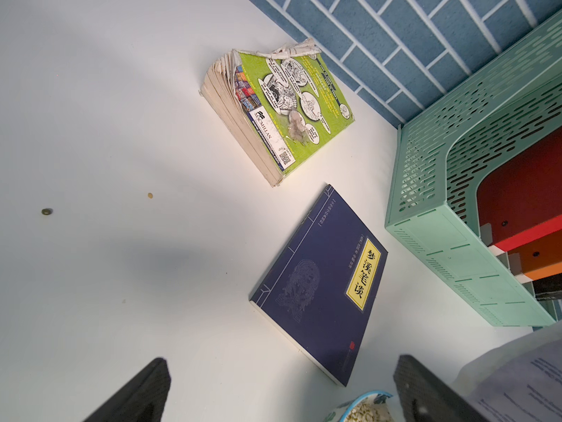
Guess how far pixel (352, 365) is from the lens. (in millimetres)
About 245 mm

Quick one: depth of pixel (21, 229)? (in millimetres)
About 157 mm

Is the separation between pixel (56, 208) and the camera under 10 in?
Yes

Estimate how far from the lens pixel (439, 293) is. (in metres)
About 0.385 m

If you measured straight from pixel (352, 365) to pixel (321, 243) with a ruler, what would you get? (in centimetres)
About 12.7 cm

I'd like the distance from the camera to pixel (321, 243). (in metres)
About 0.281 m

